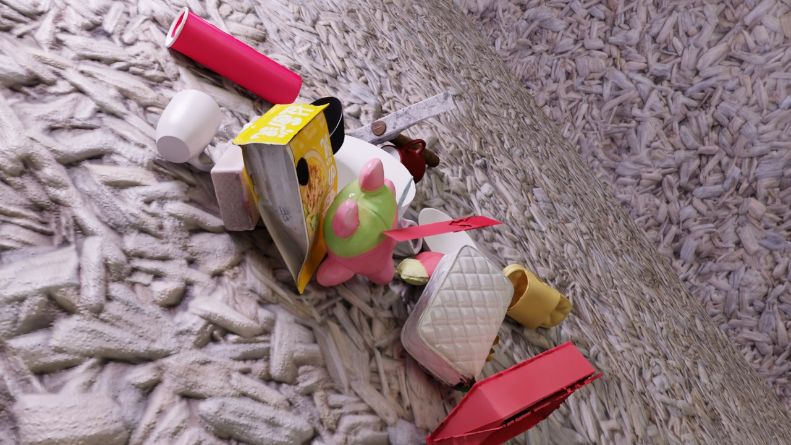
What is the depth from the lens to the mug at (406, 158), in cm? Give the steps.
Edges: (381, 148), (425, 148)
Actual size across the view ≈ 8.7 cm
Apparent size = 425 − 381 = 44 px
Focal length ≈ 570 px
Distance = focal length × actual size ÷ apparent size = 570 × 8.7 ÷ 44 = 112.7 cm
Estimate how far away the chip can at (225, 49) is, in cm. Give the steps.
Edges: (170, 24), (295, 99)
Actual size across the view ≈ 24.6 cm
Apparent size = √((295 − 170)² + (99 − 24)²) = 146 px
Distance = focal length × actual size ÷ apparent size = 570 × 24.6 ÷ 146 = 96.0 cm
